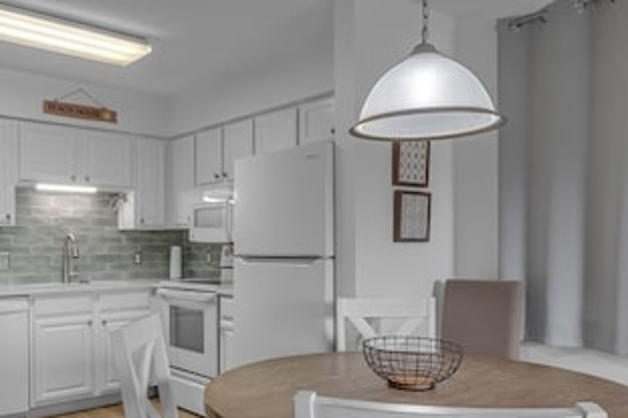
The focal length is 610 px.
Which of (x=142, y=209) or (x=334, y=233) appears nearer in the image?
(x=334, y=233)

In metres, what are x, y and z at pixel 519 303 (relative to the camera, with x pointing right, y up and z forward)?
(0.95, -0.44, 2.90)

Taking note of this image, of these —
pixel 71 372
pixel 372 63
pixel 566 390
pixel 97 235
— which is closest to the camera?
pixel 566 390

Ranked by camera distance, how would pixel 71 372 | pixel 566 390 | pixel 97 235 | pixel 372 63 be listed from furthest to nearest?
pixel 97 235 → pixel 71 372 → pixel 372 63 → pixel 566 390

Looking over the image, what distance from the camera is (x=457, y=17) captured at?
3.58 meters

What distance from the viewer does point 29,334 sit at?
12.9 ft

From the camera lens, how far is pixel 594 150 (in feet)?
9.67

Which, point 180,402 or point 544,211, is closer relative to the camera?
point 544,211

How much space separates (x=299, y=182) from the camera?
3.15 meters

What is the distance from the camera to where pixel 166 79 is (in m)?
4.57

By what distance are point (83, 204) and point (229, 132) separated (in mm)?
1394

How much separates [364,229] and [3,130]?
2703mm

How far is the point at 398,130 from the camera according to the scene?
2042 millimetres

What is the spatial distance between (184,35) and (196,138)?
4.30 ft

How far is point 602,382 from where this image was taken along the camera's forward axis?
184cm

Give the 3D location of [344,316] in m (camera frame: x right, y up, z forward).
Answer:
(0.12, -0.45, 2.57)

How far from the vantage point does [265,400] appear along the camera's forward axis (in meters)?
1.58

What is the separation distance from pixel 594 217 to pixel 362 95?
1.23 m

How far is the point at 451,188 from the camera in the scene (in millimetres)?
3541

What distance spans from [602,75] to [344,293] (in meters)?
1.58

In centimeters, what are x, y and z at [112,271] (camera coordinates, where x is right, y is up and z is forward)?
(-170, -53, 499)

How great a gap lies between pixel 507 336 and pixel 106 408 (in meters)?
2.90

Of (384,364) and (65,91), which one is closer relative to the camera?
(384,364)
